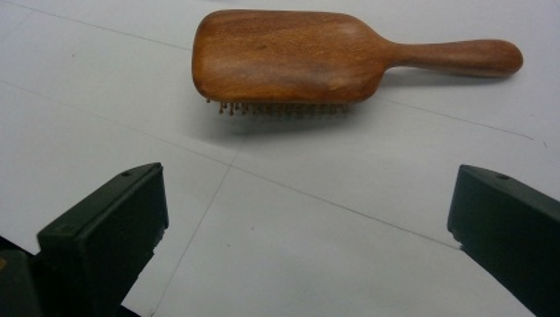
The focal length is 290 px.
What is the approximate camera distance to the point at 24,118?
0.253m

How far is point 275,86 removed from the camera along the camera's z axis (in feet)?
0.600

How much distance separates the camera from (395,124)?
21.1 centimetres

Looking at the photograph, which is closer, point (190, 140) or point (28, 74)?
point (190, 140)

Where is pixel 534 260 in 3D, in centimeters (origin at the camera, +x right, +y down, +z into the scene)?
(6.0, 2.4, 6.6)

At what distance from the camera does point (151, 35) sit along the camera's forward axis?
28.3 cm

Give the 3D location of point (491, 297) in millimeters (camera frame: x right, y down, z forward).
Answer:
(120, 78, 160)

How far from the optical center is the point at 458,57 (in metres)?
0.206

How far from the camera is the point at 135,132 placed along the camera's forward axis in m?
0.233

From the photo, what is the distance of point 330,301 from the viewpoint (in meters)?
0.167

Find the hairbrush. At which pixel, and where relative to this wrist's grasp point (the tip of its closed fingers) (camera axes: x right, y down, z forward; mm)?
(311, 56), offset (12, -76, 77)

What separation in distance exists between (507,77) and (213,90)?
221 millimetres

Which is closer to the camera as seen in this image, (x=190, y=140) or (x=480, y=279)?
(x=480, y=279)

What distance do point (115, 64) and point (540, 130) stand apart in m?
0.352

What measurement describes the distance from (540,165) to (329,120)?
142 mm

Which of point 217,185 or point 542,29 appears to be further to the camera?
point 542,29

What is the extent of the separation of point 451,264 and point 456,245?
0.50 inches

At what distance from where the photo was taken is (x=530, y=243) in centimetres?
6.7
